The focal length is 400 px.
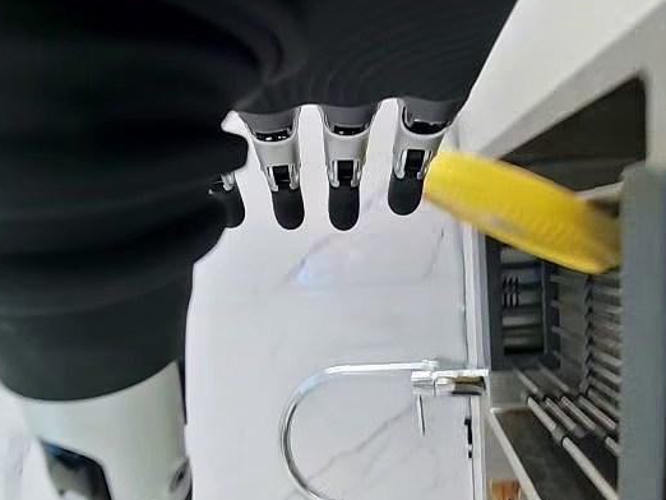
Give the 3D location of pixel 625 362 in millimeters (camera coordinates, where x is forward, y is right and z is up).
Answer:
(211, 154, -60)

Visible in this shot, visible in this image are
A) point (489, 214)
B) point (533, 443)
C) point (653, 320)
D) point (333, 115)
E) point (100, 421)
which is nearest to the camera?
point (100, 421)

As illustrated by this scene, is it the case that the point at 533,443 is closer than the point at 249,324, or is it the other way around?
the point at 533,443

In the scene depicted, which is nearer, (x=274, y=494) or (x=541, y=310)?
(x=541, y=310)

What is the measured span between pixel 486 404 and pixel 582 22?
476 mm

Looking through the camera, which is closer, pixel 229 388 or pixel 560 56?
pixel 560 56

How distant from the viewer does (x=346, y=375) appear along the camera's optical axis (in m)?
0.72

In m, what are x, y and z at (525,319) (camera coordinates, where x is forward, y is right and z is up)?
(0.511, 0.243, -0.089)

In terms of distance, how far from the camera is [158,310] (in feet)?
0.21

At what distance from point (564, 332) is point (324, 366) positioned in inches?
15.64

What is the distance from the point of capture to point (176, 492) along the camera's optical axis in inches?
3.06

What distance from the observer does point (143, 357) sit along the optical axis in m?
0.07

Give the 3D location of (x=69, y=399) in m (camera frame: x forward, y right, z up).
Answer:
(0.061, -0.041, -0.023)

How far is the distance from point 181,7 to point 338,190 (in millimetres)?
132

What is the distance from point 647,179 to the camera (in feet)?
0.67

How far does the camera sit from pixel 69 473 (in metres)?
0.06

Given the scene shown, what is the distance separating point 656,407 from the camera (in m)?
0.20

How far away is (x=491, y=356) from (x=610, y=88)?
1.202ft

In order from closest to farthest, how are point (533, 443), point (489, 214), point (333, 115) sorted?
point (333, 115) < point (489, 214) < point (533, 443)

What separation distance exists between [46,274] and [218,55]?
0.124 ft

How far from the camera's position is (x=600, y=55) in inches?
10.71

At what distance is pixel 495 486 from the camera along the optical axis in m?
0.60
